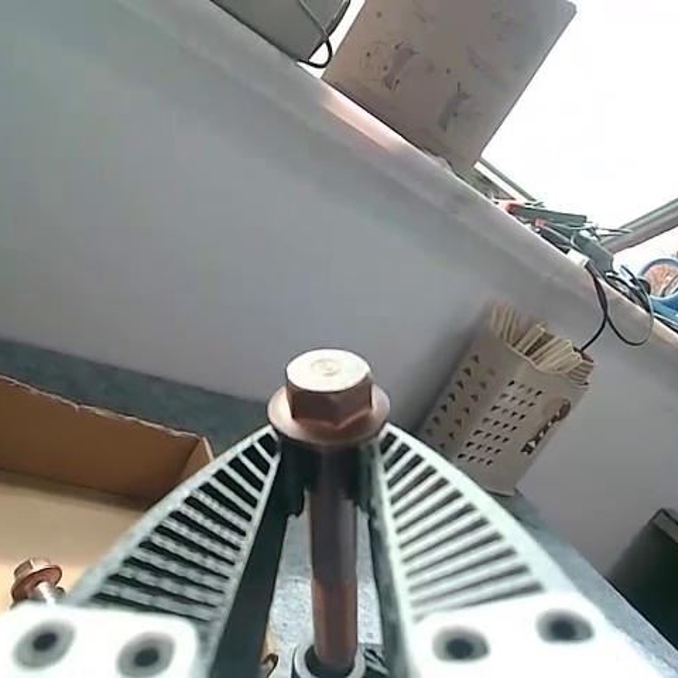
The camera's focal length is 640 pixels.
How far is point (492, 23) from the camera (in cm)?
49.2
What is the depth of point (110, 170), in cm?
42.4
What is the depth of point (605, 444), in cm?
80.3
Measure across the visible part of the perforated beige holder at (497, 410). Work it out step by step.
Actual size ≈ 12.0 cm
Opposite edges: (449, 382), (546, 442)
Size in pixels = sqrt((546 - 449)^2 + (442 - 382)^2) = 114 px
